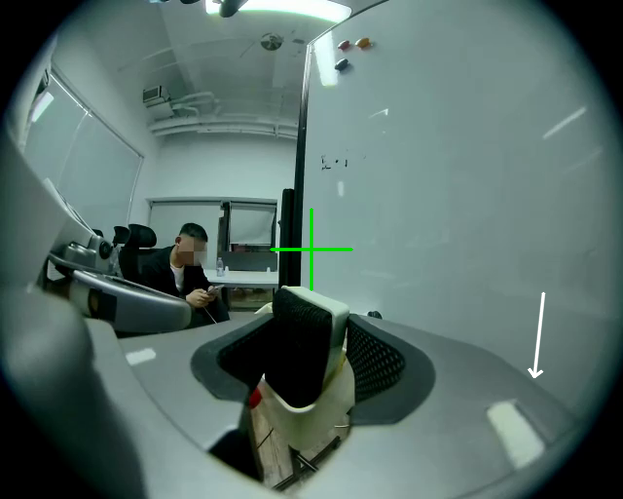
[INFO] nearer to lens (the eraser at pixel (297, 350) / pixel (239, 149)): the eraser at pixel (297, 350)
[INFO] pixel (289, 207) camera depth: 9 in
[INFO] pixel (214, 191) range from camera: 71 in
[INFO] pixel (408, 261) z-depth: 4 in
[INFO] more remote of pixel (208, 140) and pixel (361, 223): pixel (208, 140)
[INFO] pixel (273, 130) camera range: 69 in
